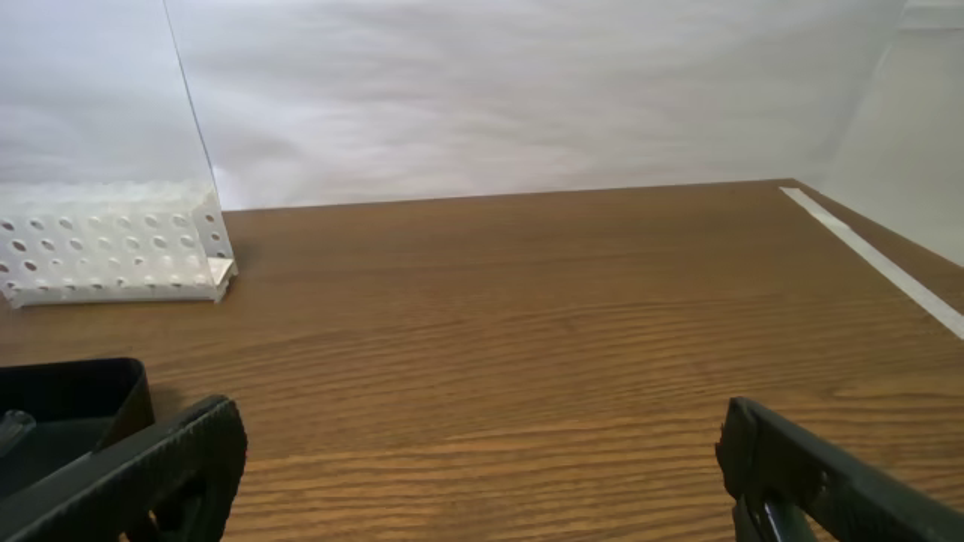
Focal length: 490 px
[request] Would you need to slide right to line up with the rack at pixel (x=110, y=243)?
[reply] no
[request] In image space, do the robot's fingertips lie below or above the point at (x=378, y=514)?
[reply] In the camera image, the robot's fingertips are above the point at (x=378, y=514).
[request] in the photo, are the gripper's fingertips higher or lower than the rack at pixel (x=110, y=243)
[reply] In the photo, the gripper's fingertips appear lower than the rack at pixel (x=110, y=243).
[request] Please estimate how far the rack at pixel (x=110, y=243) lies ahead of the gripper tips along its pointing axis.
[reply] Close to 0.268 m.
